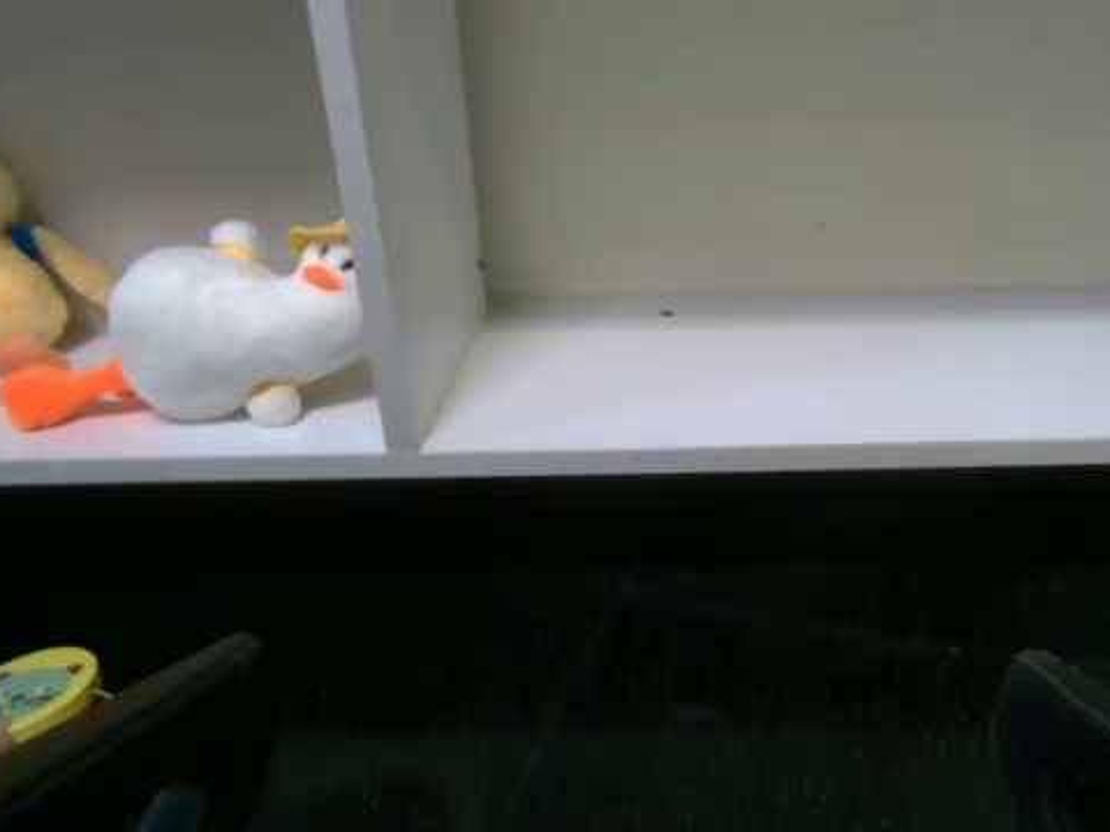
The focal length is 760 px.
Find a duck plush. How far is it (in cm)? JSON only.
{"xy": [232, 331], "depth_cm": 31.2}
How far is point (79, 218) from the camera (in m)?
0.42
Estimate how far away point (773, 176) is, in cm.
43.9
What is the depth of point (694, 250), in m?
0.46
